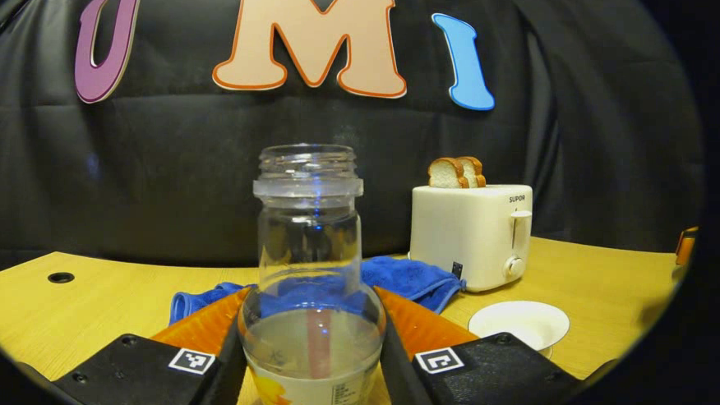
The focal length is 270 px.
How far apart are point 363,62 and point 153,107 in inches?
15.75

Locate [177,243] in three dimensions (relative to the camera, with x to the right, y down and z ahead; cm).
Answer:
(-33.6, 9.9, 40.2)

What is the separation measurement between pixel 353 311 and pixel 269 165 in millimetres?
69

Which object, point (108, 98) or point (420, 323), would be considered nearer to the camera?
point (420, 323)

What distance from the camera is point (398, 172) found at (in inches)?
19.78

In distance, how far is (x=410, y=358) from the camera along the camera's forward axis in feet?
0.238

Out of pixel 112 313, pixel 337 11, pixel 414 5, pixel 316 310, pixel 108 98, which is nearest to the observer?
pixel 316 310

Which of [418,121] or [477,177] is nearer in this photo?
[477,177]

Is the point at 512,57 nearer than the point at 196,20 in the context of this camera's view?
No

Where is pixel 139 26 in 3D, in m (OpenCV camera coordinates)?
(-0.395, -0.369, 0.244)

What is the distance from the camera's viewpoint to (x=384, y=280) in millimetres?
351

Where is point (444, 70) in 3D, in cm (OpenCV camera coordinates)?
(21.4, -34.1, 52.5)

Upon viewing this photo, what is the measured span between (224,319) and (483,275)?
0.354 m

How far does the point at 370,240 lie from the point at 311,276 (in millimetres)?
421

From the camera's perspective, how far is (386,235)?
0.515m

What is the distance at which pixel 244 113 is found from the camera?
38.0cm

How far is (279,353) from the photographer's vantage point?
0.259ft

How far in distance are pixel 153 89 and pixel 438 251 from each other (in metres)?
0.574

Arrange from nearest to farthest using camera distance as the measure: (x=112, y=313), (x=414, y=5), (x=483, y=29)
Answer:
(x=112, y=313), (x=414, y=5), (x=483, y=29)

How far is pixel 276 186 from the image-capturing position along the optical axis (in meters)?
0.083

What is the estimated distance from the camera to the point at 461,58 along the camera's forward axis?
546mm

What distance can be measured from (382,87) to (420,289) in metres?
0.403

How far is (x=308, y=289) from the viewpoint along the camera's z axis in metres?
0.087
